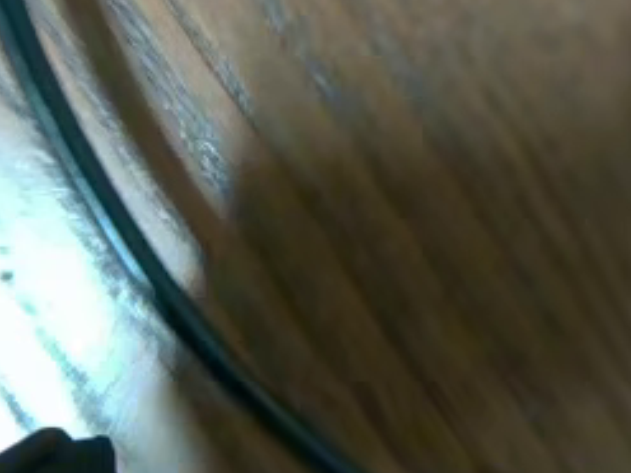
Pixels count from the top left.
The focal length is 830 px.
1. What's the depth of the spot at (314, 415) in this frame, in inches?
Its depth is about 4.9 inches.
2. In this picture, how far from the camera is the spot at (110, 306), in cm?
The spot at (110, 306) sits about 12.1 centimetres away.
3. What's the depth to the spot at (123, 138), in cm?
Roughly 11.7 centimetres from the viewpoint.
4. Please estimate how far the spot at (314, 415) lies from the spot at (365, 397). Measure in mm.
Best guess: 8 millimetres.
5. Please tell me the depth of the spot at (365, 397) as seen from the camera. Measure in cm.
Close to 12.3 centimetres.
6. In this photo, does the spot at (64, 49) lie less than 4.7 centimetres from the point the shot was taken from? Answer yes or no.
no
